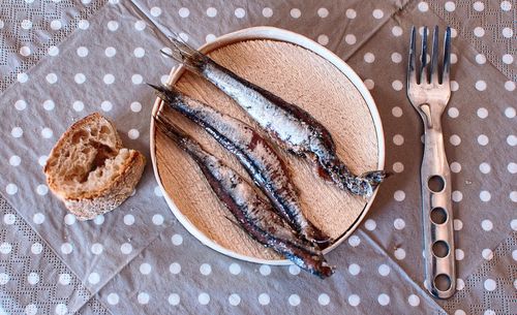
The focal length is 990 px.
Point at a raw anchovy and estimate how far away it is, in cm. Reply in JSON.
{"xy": [280, 121], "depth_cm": 62.7}
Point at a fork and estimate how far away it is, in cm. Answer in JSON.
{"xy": [433, 160], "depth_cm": 65.5}
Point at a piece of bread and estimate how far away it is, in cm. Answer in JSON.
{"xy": [92, 167], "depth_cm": 63.2}
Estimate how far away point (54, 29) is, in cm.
67.8
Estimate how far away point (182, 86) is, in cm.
65.0
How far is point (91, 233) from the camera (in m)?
0.64
